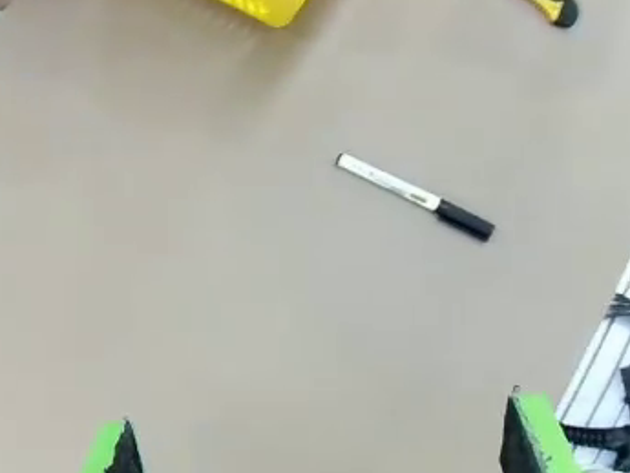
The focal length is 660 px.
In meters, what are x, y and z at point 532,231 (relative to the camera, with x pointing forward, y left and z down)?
(0.526, -0.179, -0.004)

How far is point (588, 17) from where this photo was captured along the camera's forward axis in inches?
22.05

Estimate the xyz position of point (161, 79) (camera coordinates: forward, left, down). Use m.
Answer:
(0.536, 0.128, -0.132)

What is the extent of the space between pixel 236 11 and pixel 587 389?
20.16 inches

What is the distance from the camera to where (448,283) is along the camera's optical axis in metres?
0.517

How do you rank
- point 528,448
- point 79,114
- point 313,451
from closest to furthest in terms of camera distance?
point 528,448, point 313,451, point 79,114

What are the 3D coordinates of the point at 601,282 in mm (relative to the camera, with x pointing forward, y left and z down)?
(521, -241, 39)

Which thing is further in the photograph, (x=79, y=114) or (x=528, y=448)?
(x=79, y=114)

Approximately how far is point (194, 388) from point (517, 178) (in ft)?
1.021

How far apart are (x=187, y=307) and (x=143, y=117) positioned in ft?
0.530

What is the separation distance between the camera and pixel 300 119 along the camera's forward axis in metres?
0.535

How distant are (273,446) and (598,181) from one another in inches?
13.68

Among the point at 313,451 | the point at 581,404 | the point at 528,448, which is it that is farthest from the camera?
the point at 581,404

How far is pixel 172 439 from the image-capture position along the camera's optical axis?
0.491 m

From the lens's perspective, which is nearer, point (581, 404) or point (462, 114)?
point (462, 114)

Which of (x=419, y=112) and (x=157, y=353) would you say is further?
(x=419, y=112)

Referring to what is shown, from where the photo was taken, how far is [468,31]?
55.2 cm

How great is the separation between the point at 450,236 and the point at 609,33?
25.3 cm

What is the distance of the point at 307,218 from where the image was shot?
20.56 inches

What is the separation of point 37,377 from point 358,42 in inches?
15.19

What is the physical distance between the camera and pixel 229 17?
54.7 cm

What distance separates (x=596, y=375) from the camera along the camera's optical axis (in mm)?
650

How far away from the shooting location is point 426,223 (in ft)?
1.721
